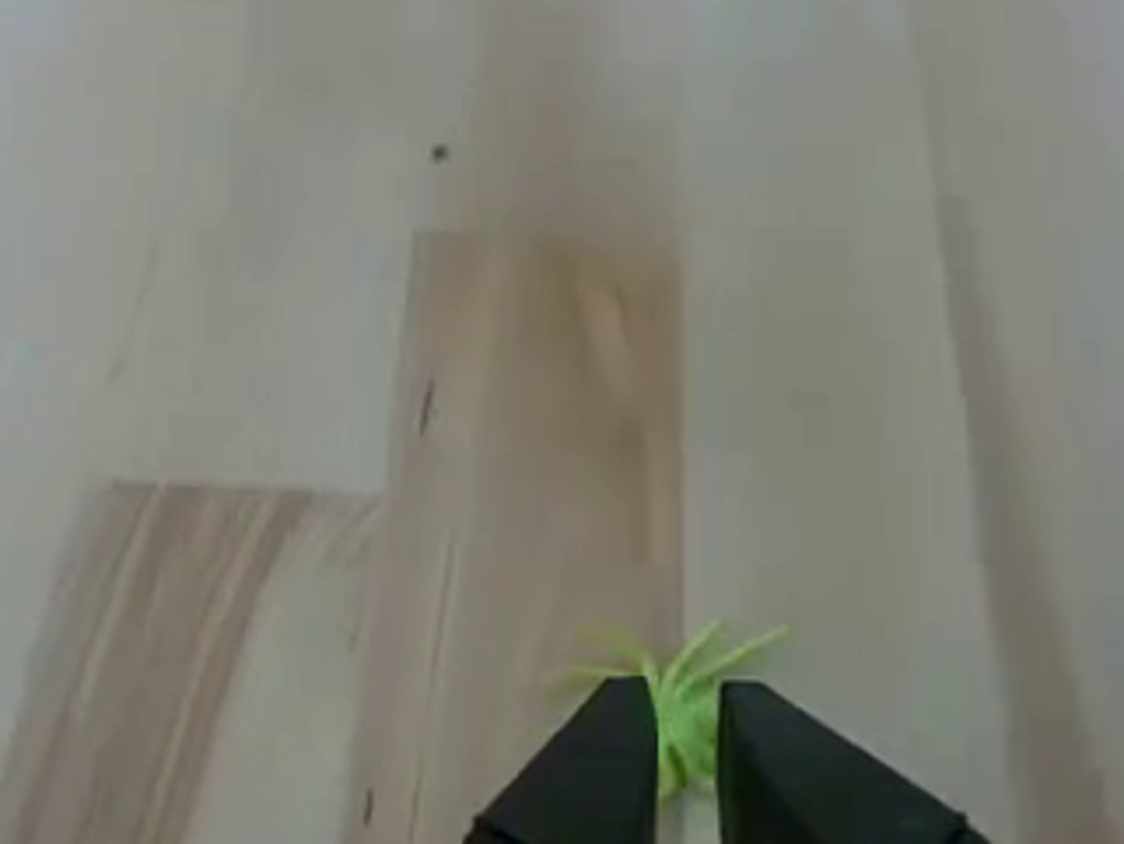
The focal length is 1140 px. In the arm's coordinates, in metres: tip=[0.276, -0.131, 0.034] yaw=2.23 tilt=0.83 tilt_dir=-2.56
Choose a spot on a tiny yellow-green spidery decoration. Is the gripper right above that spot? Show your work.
Tiny yellow-green spidery decoration: pixel (688, 681)
Spot straight below the gripper: (637, 826)
Offset right in the image ≈ 0.007 m
Offset up in the image ≈ 0.019 m
Image right, in the arm's axes = (cos(yaw), sin(yaw)) = (cos(2.23), sin(2.23)) = (-0.612, 0.790)
Image up, in the arm's axes = (-sin(yaw), cos(yaw)) = (-0.790, -0.612)
Move = offset right · image right + offset up · image up = 0.007 · (-0.612, 0.790) + 0.019 · (-0.790, -0.612) = (-0.019, -0.006) m
New position = tip + move = (0.276, -0.131) + (-0.019, -0.006) = (0.257, -0.137) m
Distance to move = √((-0.019)² + (-0.006)²) = 0.01992 m
Lined up (within 0.02 m)? 0.01992 < 0.02, so yes
